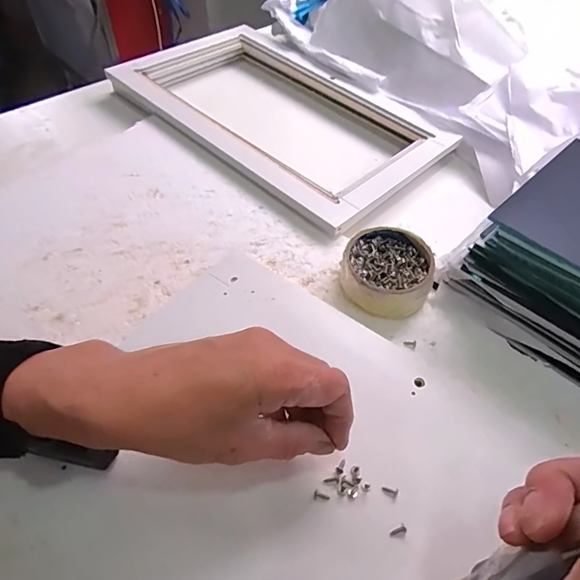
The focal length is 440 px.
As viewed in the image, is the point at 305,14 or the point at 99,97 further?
the point at 305,14

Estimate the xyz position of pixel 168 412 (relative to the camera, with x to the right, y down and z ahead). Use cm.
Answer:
(-6.1, 6.2, 22.5)

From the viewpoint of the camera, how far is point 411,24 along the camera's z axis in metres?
0.626

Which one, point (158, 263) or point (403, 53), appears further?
point (403, 53)

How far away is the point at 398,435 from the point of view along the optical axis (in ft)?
1.043

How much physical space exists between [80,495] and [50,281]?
207 mm

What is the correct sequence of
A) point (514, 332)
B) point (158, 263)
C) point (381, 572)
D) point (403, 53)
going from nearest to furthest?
point (381, 572)
point (514, 332)
point (158, 263)
point (403, 53)

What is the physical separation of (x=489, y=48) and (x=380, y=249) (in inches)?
15.78

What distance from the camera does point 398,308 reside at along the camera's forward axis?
0.398m

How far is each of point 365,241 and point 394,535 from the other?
9.97 inches

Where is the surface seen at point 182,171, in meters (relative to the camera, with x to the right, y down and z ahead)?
(-0.125, -0.138, 0.531)

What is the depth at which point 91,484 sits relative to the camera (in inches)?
11.72

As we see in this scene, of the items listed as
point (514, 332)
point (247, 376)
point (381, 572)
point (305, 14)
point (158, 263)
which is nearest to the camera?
point (247, 376)

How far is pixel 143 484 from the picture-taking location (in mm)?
295

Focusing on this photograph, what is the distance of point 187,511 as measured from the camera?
0.287 meters

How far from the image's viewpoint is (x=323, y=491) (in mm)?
293

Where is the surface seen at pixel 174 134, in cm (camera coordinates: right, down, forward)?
(-14.6, -19.9, 58.1)

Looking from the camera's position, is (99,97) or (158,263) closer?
(158,263)

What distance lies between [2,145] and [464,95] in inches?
24.17

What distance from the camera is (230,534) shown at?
27.8cm

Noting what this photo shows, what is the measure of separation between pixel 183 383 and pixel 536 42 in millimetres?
690

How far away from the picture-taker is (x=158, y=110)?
0.605 metres

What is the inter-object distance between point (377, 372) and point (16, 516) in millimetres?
267
